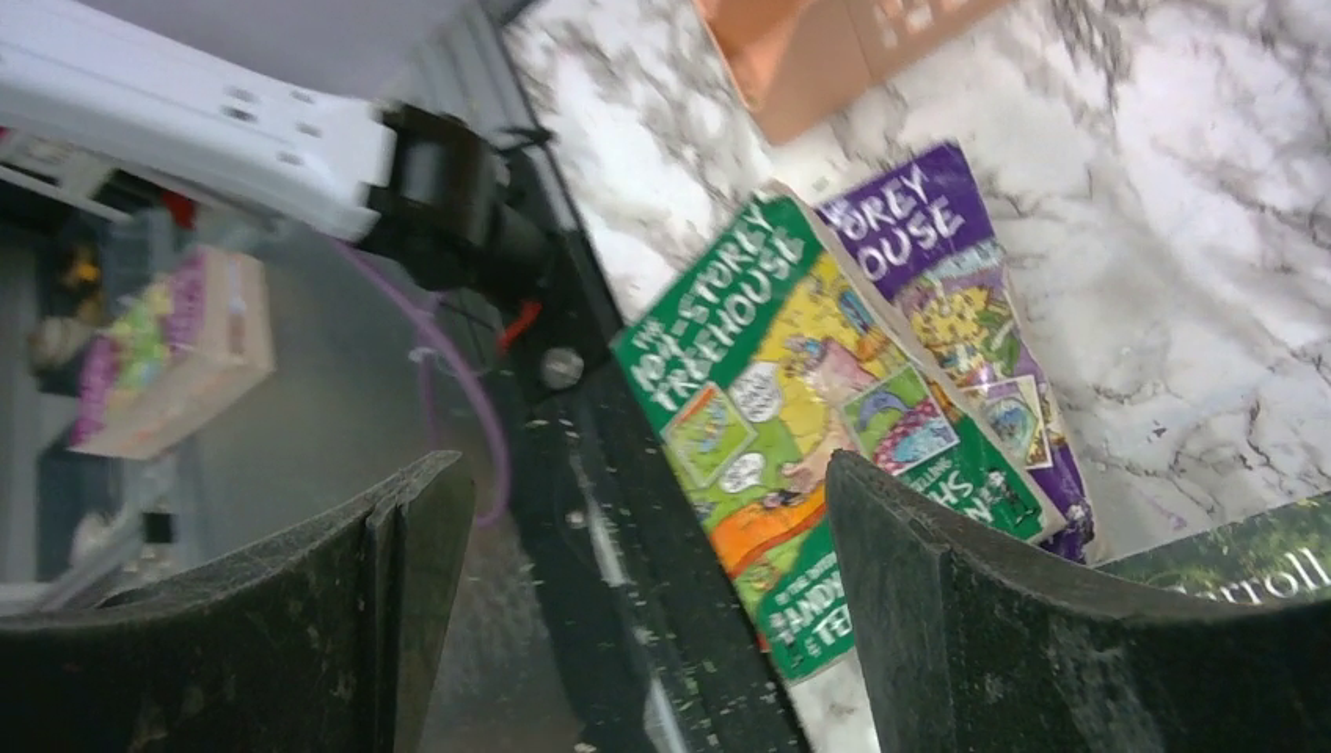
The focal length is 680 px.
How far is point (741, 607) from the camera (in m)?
0.371
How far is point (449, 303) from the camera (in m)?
0.530
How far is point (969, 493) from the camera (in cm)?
25.9
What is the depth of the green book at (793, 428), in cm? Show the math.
Physical span ≈ 12.6 cm
Edges: (685, 492), (916, 357)
Apparent span = √((916 - 685)² + (492 - 357)²) = 268 px
Distance from the camera = focal length · physical span / apparent span = 680 · 12.6 / 268 = 32.0 cm
